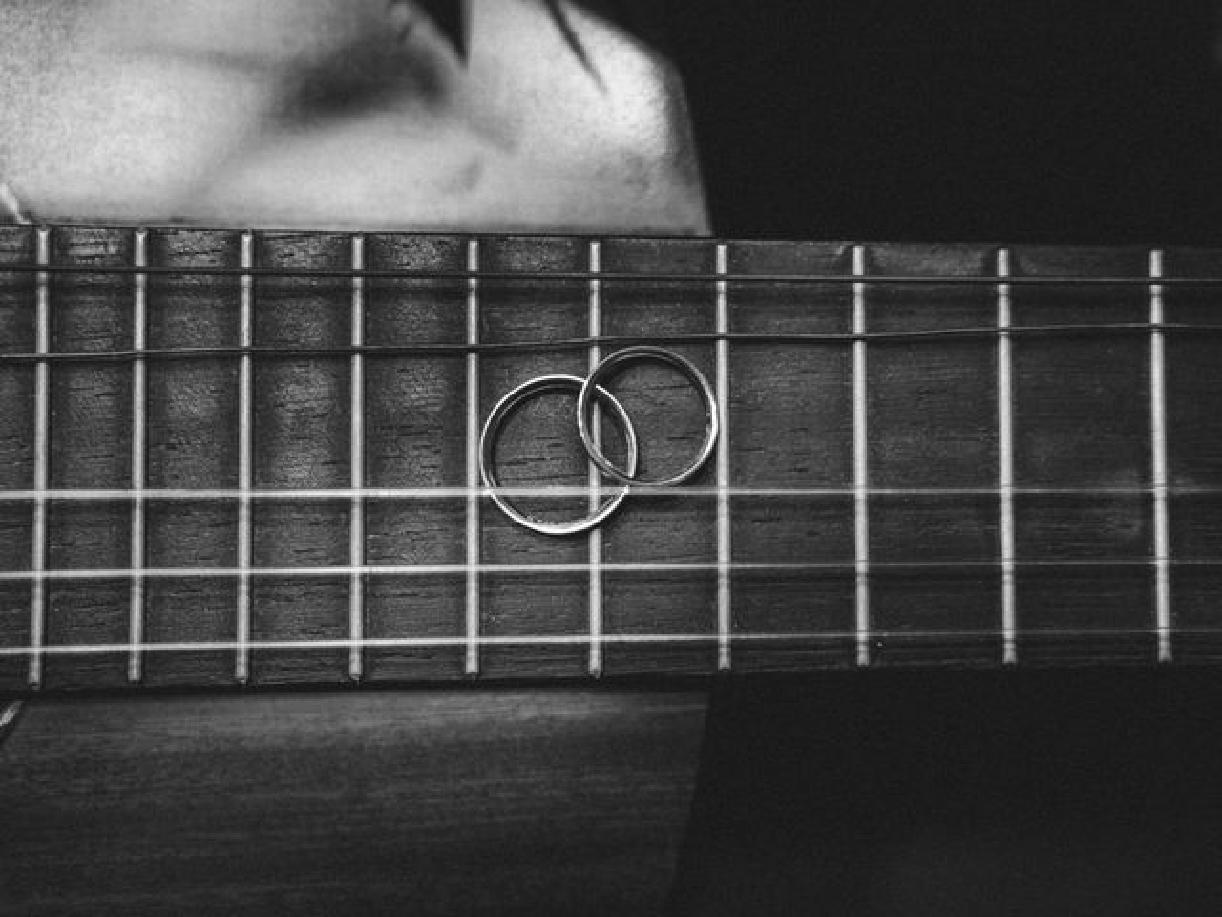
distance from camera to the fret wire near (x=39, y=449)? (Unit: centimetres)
Around 19.3cm
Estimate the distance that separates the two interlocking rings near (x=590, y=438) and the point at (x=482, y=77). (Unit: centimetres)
Around 5.2cm
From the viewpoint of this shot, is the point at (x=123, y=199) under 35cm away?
Yes
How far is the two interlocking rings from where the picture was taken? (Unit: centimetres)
Around 19.5cm
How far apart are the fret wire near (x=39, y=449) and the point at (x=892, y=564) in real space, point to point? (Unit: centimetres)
Around 11.3cm
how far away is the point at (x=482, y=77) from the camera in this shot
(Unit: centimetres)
Around 20.1cm
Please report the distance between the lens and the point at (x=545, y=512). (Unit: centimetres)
Around 19.5cm
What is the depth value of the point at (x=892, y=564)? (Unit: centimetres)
Around 19.8cm
